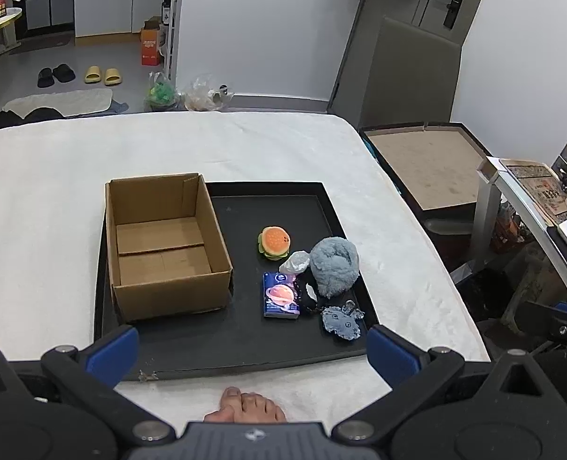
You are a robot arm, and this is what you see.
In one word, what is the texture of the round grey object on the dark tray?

Fluffy

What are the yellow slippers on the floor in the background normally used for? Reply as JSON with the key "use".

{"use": "wearing on the feet indoors"}

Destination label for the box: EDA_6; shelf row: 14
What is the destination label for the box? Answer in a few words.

EDA_6

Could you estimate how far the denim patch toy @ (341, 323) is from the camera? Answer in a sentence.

The camera is 49.2 cm from the denim patch toy @ (341, 323).

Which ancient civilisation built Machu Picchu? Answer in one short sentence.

Machu Picchu was built by the Inca.

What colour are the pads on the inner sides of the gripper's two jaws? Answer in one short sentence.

The pads on the gripper's jaws are blue.

